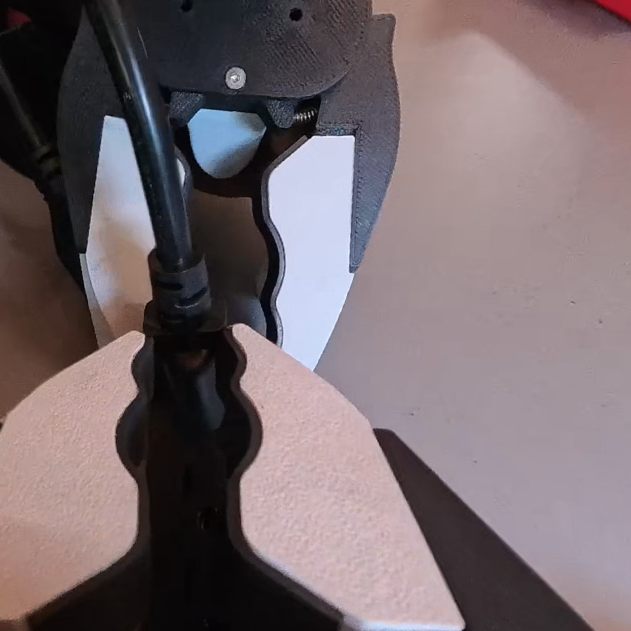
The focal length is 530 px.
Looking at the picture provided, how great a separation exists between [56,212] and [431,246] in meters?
0.17

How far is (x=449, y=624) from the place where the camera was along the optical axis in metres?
0.07

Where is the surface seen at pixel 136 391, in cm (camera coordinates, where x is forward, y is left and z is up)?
(9.7, 3.5, -1.5)

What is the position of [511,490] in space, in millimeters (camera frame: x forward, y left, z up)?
(188, -61, -58)

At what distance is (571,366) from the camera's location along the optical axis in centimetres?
22.5

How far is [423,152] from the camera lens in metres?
0.31

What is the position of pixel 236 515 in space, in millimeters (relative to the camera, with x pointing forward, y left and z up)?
(74, 12, -29)

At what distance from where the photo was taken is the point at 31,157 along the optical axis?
0.25m

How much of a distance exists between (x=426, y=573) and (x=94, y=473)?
49mm

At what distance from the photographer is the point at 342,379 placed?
0.21 m

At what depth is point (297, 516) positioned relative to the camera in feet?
0.25

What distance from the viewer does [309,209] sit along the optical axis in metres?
0.17

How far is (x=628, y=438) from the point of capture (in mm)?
207

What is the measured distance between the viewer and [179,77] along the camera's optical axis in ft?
0.50
